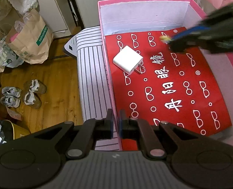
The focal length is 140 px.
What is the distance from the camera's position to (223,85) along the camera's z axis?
0.213 metres

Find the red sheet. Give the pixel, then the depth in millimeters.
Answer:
(169, 85), 251 millimeters

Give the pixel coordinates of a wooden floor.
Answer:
[53, 84]

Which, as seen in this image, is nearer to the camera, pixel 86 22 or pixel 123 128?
pixel 123 128

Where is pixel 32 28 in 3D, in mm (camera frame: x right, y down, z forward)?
(-577, -434, 761)

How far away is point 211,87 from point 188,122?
0.088 metres

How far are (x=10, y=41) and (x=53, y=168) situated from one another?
106.2 cm

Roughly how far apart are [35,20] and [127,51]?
89.4 centimetres

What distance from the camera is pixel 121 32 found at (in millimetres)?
296

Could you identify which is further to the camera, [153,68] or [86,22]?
[86,22]

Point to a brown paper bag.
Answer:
(32,42)

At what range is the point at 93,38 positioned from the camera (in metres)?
0.324

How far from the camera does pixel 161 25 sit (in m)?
0.287

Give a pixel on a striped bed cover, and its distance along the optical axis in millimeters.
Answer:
(91, 76), 283 millimeters

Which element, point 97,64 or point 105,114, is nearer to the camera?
point 105,114

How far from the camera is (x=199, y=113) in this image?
222mm

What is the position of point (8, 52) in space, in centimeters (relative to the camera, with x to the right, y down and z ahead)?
(-81.2, -29.1, 79.1)

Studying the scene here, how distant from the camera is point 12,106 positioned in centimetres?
97.8

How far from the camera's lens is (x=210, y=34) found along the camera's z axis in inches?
4.05

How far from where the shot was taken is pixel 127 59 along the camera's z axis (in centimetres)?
25.8

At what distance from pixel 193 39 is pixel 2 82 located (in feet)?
5.298

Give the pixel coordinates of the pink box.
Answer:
[107,69]
